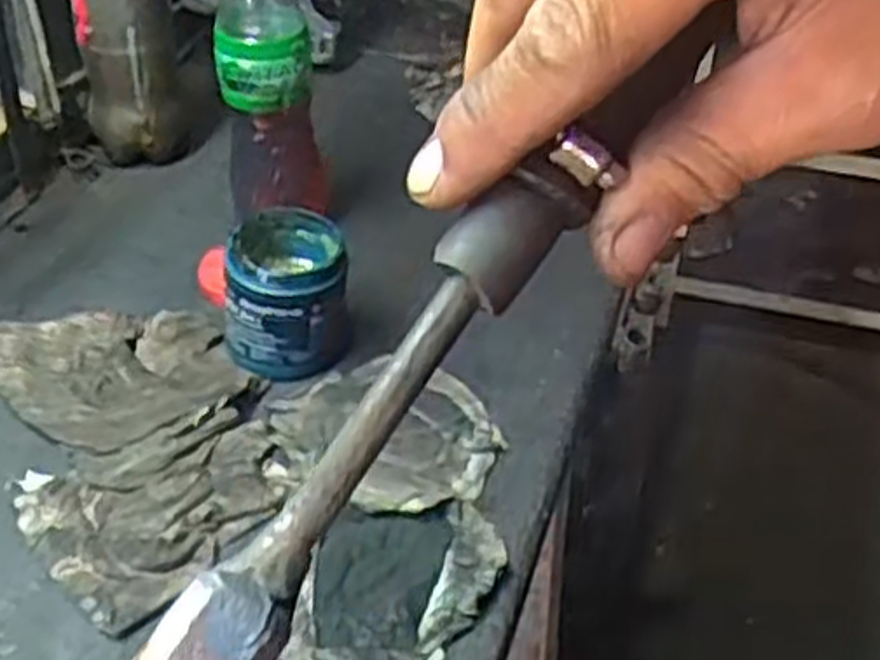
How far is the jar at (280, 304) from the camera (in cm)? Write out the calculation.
Opposite edges: (287, 207), (287, 382)
True span ~ 13.5 cm
Span in pixels = 382 - 207 = 175 px
Focal length ~ 1110 px
Depth = focal length * true span / span in pixels = 1110 * 13.5 / 175 = 85.6 cm
